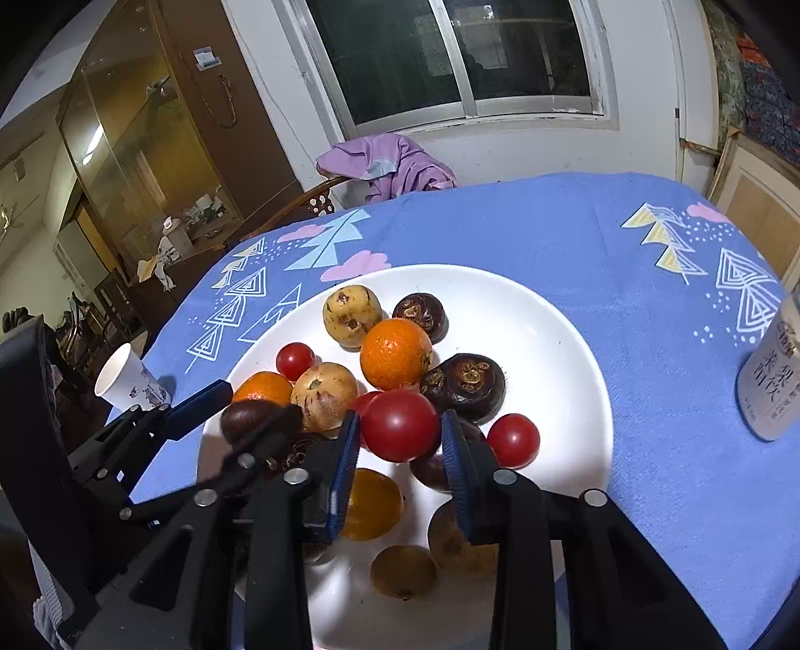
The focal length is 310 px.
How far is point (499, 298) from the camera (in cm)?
20.3
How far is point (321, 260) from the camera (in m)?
0.37
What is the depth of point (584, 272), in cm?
23.0
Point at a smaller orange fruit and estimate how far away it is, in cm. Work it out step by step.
Pixel: (395, 350)
Opposite edges: (360, 354), (431, 354)
Span in the image = 431 - 360 = 71 px
Actual span ≈ 4.1 cm
Depth = focal length · actual span / span in the image = 310 · 4.1 / 71 = 17.9 cm
